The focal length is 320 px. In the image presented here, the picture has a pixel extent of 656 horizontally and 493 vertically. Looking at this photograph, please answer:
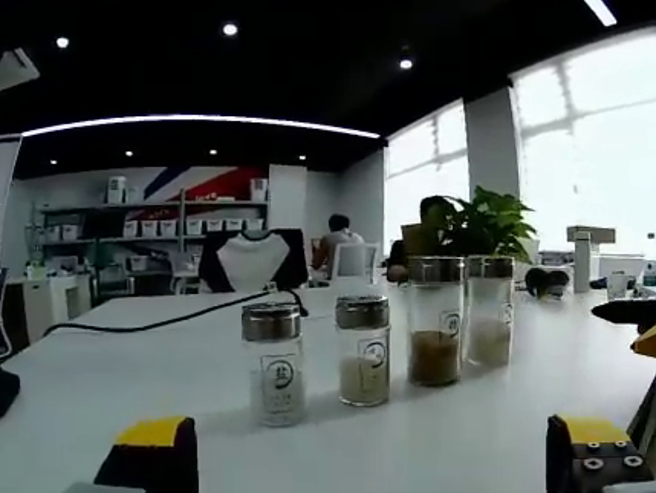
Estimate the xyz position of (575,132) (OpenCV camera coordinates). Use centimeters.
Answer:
(191.4, -99.0, 188.8)

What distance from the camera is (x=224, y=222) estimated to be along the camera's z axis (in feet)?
16.303

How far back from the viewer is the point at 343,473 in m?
0.150

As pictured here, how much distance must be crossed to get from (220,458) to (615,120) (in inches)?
109.79

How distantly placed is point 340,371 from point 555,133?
2.814 metres

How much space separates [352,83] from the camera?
11.328 feet

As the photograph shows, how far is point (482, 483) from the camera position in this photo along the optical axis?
0.123m

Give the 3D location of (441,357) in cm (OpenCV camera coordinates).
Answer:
(10.2, 10.1, 26.7)

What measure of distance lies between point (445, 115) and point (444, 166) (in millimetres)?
638

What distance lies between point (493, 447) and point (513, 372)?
0.508ft

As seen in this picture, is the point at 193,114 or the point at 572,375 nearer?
the point at 572,375

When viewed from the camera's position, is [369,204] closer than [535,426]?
No

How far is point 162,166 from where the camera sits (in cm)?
502.8

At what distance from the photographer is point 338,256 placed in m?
2.769

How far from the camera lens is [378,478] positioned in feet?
0.469

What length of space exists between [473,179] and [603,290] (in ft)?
7.421

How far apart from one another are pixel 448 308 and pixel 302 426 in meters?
0.162

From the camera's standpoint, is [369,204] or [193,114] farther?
[369,204]

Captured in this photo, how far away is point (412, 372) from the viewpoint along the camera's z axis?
28.4cm

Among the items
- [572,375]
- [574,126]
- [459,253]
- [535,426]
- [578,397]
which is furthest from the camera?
[574,126]

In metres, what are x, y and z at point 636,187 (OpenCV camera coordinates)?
(2.085, -0.496, 1.420)

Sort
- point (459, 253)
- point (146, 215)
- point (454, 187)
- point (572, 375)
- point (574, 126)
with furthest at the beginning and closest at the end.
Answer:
point (146, 215) → point (454, 187) → point (574, 126) → point (459, 253) → point (572, 375)

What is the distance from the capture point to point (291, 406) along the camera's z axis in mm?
212
